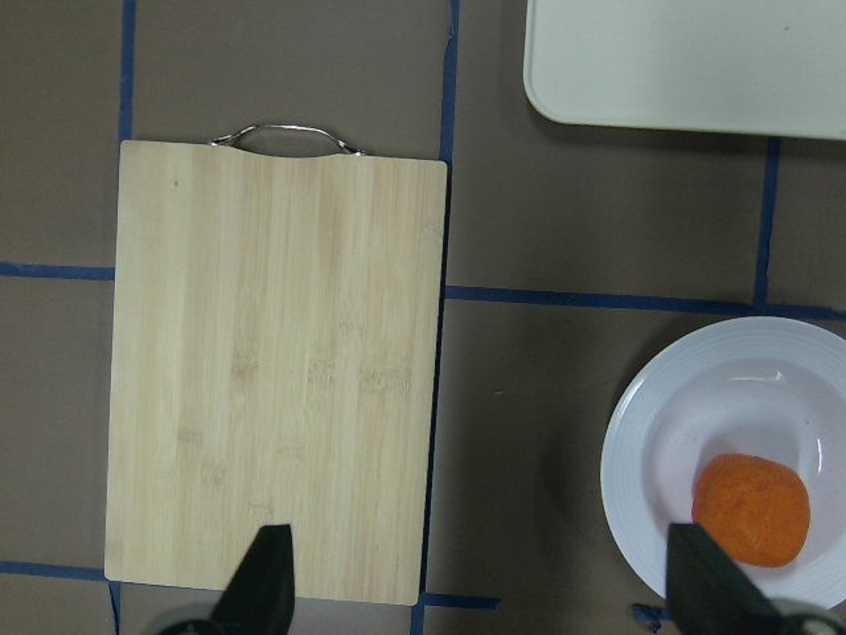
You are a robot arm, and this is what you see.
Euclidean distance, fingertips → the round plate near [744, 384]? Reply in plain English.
Right now, the round plate is 14.4 inches from the gripper tips.

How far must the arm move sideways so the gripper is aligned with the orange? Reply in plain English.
Relative to the jaws, the side-to-side position of the orange is 7.9 inches right.

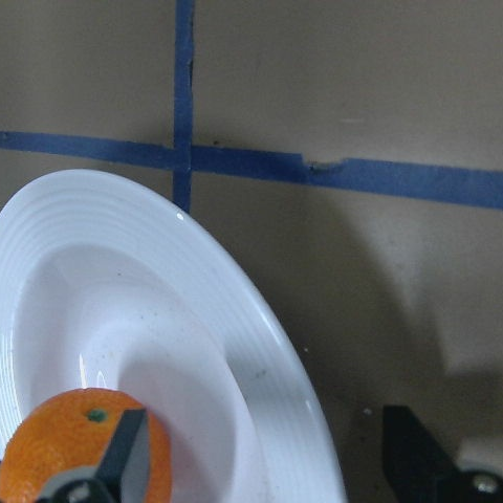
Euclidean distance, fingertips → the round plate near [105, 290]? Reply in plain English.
Right now, the round plate is 3.8 inches from the gripper tips.

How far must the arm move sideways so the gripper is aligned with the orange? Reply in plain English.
Relative to the jaws, the side-to-side position of the orange is 3.0 inches left.

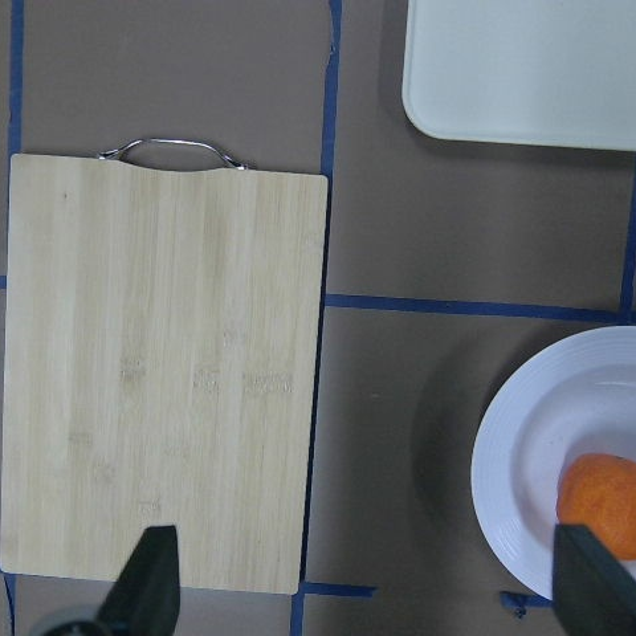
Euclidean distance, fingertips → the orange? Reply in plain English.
Right now, the orange is 13.5 inches from the gripper tips.

